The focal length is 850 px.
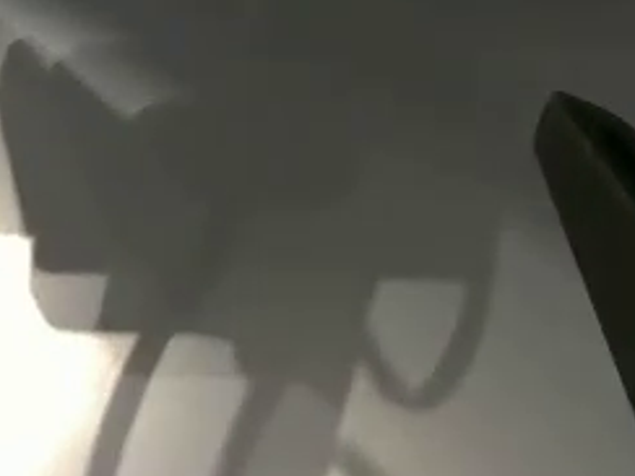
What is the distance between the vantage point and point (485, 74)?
0.17 meters

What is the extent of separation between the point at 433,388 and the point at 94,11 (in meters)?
0.10

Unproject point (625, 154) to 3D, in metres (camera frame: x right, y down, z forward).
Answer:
(0.037, -0.011, 0.114)

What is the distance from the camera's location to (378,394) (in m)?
0.18

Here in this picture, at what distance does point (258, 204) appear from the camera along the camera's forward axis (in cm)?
17.2

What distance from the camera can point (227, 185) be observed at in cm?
17.0

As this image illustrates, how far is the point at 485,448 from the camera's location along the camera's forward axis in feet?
0.61

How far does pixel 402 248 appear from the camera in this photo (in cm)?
17.8

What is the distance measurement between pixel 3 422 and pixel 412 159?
9.9 cm

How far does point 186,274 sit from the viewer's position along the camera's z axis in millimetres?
172

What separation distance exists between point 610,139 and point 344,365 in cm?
8.0

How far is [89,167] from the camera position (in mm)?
165

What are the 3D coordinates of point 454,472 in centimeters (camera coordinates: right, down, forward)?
(2.6, 4.7, 18.7)

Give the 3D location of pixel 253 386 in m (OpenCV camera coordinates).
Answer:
(-0.014, 0.030, 0.177)

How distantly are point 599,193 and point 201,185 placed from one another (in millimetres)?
79

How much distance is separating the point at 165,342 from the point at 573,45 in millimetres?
100

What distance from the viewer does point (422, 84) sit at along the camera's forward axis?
0.17 meters
